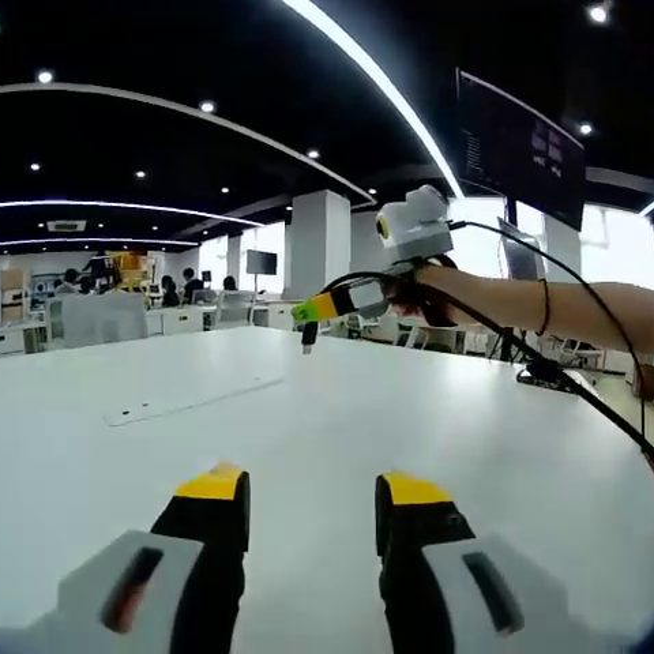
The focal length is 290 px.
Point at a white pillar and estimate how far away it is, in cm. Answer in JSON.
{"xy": [319, 252], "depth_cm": 438.7}
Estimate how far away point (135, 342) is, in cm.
81.1
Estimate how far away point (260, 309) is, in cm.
308.5
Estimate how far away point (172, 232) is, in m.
5.715
